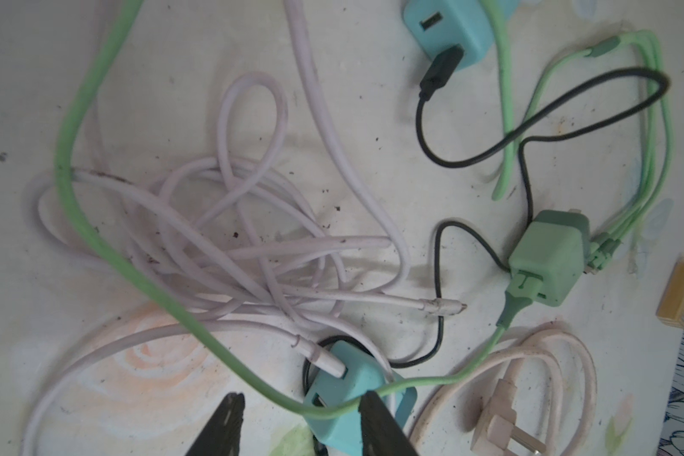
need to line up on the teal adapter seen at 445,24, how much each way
6.7 cm right and 11.4 cm up
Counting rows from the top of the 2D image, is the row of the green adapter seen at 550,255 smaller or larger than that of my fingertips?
Smaller
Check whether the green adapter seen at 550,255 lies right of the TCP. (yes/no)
Yes
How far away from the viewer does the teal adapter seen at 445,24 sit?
13.1 cm
